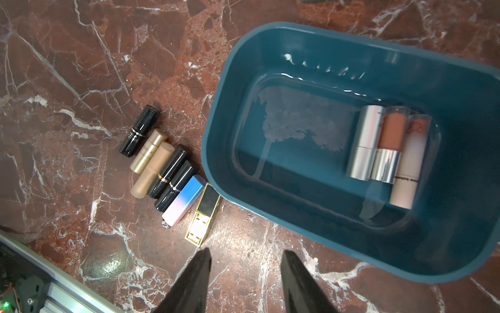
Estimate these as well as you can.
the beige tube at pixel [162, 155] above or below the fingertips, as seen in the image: above
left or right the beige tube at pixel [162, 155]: left
